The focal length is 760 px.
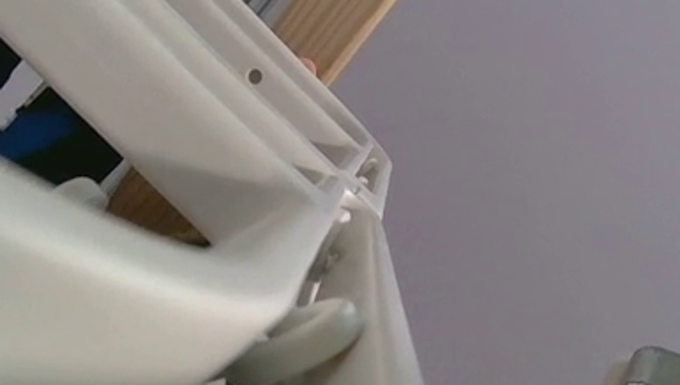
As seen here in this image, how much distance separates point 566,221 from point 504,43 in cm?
19.0

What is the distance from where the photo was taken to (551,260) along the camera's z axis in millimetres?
776

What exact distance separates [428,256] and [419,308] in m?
0.057

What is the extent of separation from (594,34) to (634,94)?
70 millimetres

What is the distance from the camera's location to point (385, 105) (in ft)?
2.739

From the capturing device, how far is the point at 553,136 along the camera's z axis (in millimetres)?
774

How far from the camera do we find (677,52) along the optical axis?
73.3 cm

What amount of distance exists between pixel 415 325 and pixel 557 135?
24.7 centimetres

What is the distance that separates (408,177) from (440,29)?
15.7cm

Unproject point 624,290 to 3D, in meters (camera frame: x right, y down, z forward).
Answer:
(0.278, 0.097, 0.752)

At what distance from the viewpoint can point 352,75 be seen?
33.38 inches

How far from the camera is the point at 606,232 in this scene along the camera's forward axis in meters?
0.757

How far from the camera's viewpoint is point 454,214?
31.90 inches

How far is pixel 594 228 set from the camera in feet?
2.497

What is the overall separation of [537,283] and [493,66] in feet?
0.740

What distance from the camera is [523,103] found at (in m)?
0.784

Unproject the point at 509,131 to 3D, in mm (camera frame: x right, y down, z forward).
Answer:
(171, -60, 789)

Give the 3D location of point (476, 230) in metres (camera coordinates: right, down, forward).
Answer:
(0.141, 0.041, 0.802)
